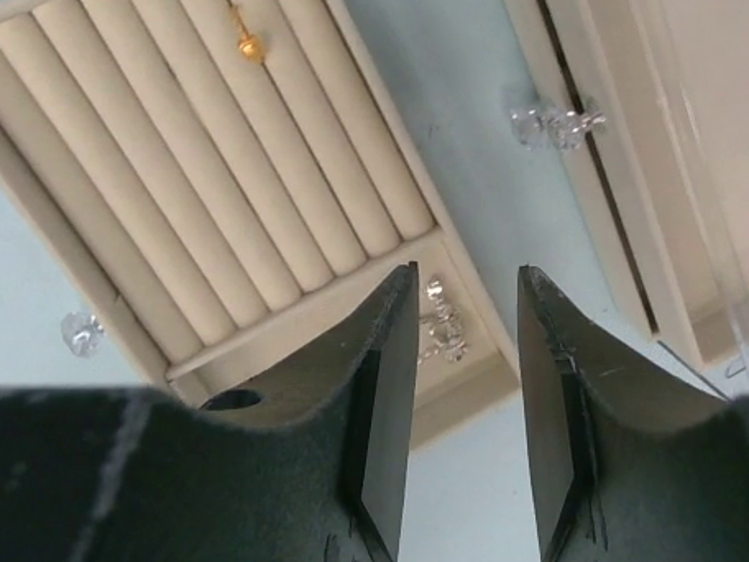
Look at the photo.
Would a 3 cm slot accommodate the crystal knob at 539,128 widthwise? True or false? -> true
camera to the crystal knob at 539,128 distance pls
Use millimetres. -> 262 mm from the camera.
